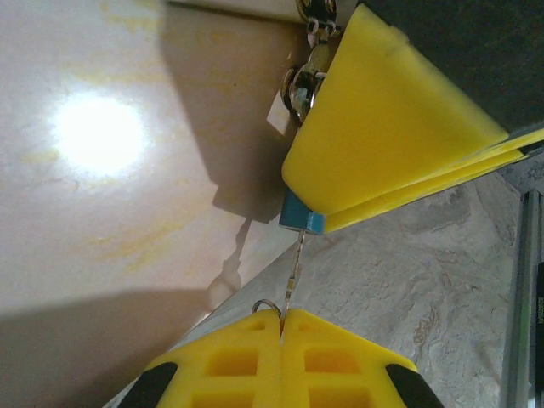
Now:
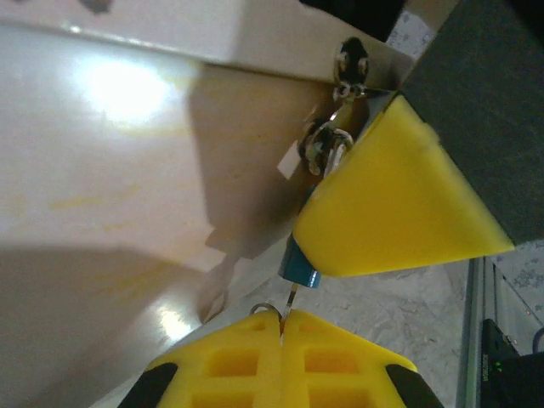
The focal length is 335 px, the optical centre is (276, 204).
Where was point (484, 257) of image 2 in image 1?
[540, 200]
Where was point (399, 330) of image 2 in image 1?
[437, 280]
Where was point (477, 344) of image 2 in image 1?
[531, 288]
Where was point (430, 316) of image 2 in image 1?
[472, 265]
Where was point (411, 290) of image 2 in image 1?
[449, 241]
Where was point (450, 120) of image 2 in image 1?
moved
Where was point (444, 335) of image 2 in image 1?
[489, 281]
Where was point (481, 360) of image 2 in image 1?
[536, 303]
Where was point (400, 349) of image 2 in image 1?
[438, 299]
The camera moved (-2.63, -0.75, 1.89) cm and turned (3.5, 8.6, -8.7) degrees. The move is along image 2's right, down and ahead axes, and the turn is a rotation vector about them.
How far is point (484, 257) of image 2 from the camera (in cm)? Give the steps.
Match in image 1: (540, 200)
Lens distortion: small
Corrected for the turn = (540, 200) rotated by (-3.5, -8.6, 8.7) degrees = (464, 253)
Parallax in x = 464 - 484 = -20 px
Pixels from centre = 464 - 276 = 188 px
Depth = (focal length * move right - pixels from centre * move ahead) / parallax = (335 * (-2.63) - 188 * 1.89) / (-20) = (-881.05 - 355.32) / (-20) = -1236.37 / (-20) = 61.8 cm
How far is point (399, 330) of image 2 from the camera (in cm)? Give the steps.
Match in image 1: (437, 280)
Lens distortion: small
Corrected for the turn = (437, 280) rotated by (-3.5, -8.6, 8.7) degrees = (367, 316)
Parallax in x = 367 - 399 = -32 px
Pixels from centre = 367 - 276 = 91 px
Depth = (focal length * move right - pixels from centre * move ahead) / parallax = (335 * (-2.63) - 91 * 1.89) / (-32) = (-881.05 - 171.99) / (-32) = -1053.04 / (-32) = 32.9 cm
